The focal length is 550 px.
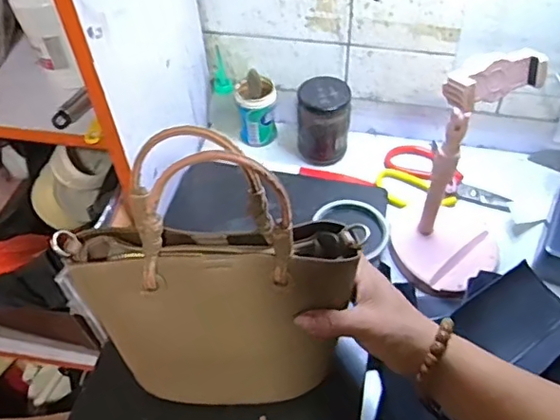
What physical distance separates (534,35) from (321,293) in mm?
419

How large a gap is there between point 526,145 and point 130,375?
548mm

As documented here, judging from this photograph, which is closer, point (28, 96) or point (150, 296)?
point (150, 296)

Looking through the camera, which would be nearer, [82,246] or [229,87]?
[82,246]

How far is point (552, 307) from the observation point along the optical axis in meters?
0.54

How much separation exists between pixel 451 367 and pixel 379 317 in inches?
2.44

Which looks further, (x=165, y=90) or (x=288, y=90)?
(x=288, y=90)

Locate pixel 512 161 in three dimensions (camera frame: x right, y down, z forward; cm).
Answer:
(30.6, -6.4, 71.9)

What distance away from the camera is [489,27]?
62.5 centimetres

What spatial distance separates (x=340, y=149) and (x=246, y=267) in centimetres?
33.4

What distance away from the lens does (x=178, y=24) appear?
25.22 inches

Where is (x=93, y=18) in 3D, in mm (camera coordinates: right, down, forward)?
(-153, -157, 457)

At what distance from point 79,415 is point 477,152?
22.78 inches

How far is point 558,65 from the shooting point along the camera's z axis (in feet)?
2.12

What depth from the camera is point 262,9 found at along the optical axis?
2.240 ft

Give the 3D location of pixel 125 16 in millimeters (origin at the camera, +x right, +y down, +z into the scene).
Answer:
(-143, -180, 518)

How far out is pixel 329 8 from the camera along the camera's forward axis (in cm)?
66.1

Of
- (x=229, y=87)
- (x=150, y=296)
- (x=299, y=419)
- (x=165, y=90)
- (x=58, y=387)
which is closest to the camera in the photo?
(x=150, y=296)

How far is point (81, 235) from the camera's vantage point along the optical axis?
43.3 centimetres

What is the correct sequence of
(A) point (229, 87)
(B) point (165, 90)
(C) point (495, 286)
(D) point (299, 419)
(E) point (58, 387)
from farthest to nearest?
1. (E) point (58, 387)
2. (A) point (229, 87)
3. (B) point (165, 90)
4. (C) point (495, 286)
5. (D) point (299, 419)

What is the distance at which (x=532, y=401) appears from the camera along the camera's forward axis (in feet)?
1.25

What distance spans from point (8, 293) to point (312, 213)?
0.36 meters

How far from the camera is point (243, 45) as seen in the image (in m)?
0.72
